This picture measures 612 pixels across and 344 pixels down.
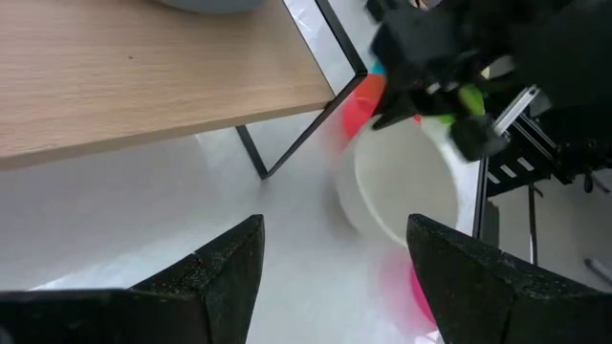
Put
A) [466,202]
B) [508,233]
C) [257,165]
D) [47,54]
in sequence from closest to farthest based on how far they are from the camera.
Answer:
[47,54] < [257,165] < [466,202] < [508,233]

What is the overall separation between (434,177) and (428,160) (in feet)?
0.063

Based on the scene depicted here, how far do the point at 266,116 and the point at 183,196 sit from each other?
14.5 cm

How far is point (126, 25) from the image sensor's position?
16.3 centimetres

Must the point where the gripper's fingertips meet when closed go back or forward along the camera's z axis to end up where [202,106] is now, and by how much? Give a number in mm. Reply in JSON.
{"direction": "forward", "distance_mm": 58}

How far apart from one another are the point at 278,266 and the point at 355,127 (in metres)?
0.217

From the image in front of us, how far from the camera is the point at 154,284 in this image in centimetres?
6.0

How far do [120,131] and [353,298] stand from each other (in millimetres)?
286

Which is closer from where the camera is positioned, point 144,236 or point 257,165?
point 144,236

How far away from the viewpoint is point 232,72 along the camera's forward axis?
0.187m

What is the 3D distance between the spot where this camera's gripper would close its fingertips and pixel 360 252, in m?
0.274

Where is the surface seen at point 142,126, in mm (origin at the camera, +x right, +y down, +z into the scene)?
(-80, -23, 147)

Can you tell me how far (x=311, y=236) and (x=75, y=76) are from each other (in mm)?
257

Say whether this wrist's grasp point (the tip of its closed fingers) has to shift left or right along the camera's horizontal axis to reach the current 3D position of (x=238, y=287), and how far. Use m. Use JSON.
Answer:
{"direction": "left", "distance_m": 0.028}

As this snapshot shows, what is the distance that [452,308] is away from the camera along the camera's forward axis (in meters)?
0.079

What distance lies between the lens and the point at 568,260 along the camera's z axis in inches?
101.41

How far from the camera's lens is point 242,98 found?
0.183 m

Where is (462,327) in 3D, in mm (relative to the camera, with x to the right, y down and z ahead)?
(38, 37, 75)

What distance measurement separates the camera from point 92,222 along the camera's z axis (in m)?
0.246

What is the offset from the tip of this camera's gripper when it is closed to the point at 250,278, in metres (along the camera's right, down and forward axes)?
(-0.027, 0.010, -0.023)

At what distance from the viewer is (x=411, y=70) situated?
0.689ft

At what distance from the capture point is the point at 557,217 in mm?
2791

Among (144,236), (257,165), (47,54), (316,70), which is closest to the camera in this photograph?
(47,54)

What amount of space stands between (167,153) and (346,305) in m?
0.241

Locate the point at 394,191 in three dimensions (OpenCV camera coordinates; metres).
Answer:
(0.096, 0.018, 0.348)

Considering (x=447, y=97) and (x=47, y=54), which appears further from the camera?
(x=447, y=97)

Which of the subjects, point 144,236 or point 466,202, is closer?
point 144,236
